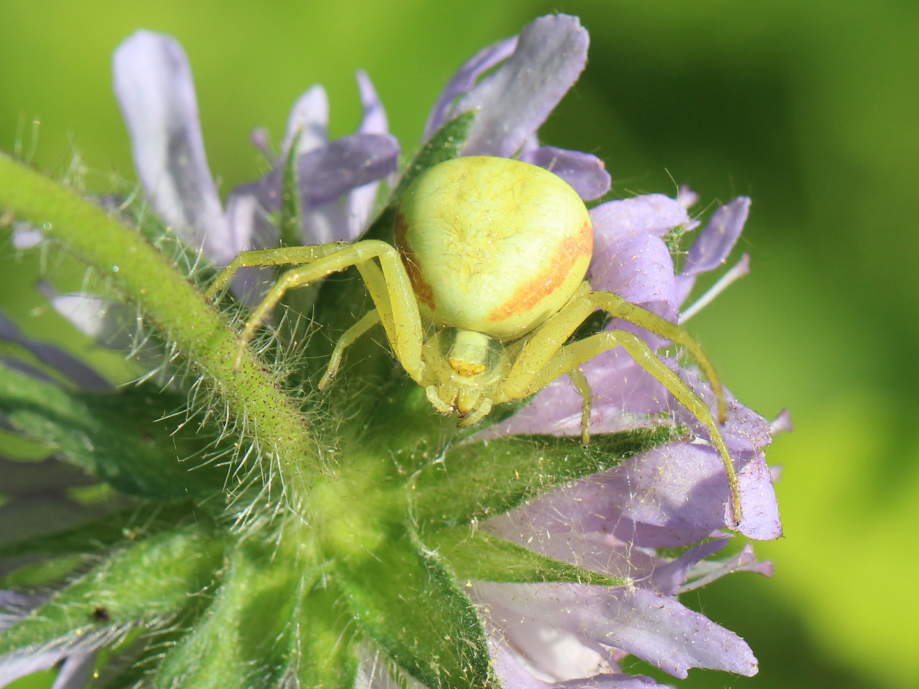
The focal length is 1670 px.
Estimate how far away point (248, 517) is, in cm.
6.8
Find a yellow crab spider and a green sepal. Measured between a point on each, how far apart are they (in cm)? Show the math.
Yellow crab spider: at (486, 296), depth ~ 6.3 cm
Green sepal: at (90, 423), depth ~ 6.8 cm
Difference across the image ~ 1.7 cm
Depth difference = 6.8 - 6.3 = 0.5 cm
Total distance = sqrt(difference across the image**2 + depth difference**2) = sqrt(1.7**2 + 0.5**2) = 1.8 cm
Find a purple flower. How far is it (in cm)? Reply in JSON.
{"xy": [623, 402], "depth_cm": 6.6}
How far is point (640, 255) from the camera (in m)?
0.06
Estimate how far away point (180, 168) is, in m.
0.08
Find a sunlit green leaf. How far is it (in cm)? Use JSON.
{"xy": [521, 471], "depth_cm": 6.3}
